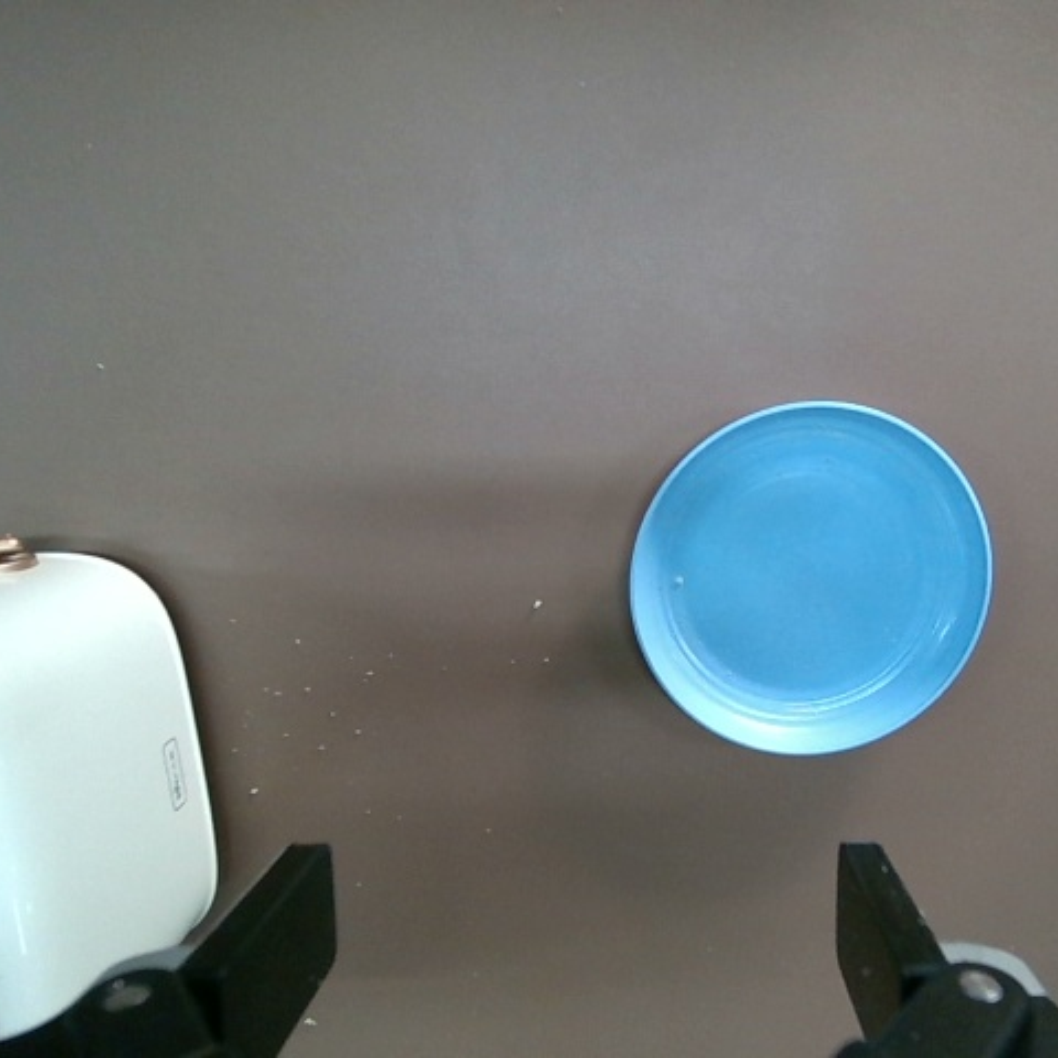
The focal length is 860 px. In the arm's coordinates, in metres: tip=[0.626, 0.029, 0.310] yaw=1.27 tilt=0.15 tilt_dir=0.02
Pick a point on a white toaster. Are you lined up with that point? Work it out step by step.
White toaster: pixel (73, 865)
Where the gripper would land: (594, 520)
Gap right in the picture ~ -0.225 m
Gap up in the picture ~ -0.114 m
Picture right, in the arm's axes = (cos(yaw), sin(yaw)) = (cos(1.27), sin(1.27)) = (0.296, 0.955)
Picture up, in the arm's axes = (-sin(yaw), cos(yaw)) = (-0.955, 0.296)
Move = gap right * picture right + gap up * picture up = -0.225 * (0.296, 0.955) + (-0.114) * (-0.955, 0.296) = (0.042, -0.249) m
Goal = tip + move = (0.626, 0.029) + (0.042, -0.249) = (0.668, -0.220) m
Distance to move = sqrt(0.042**2 + (-0.249)**2) = 0.253 m
Lined up (within 0.02 m)? 0.253 >= 0.02, so no
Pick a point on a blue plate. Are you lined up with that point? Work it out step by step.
Blue plate: pixel (814, 563)
Where the gripper would land: (594, 520)
Gap right in the picture ~ 0.122 m
Gap up in the picture ~ -0.028 m
Picture right, in the arm's axes = (cos(yaw), sin(yaw)) = (cos(1.27), sin(1.27)) = (0.296, 0.955)
Picture up, in the arm's axes = (-sin(yaw), cos(yaw)) = (-0.955, 0.296)
Move = gap right * picture right + gap up * picture up = 0.122 * (0.296, 0.955) + (-0.028) * (-0.955, 0.296) = (0.063, 0.108) m
Goal = tip + move = (0.626, 0.029) + (0.063, 0.108) = (0.689, 0.137) m
Distance to move = sqrt(0.063**2 + 0.108**2) = 0.125 m
Lined up (within 0.02 m)? 0.125 >= 0.02, so no
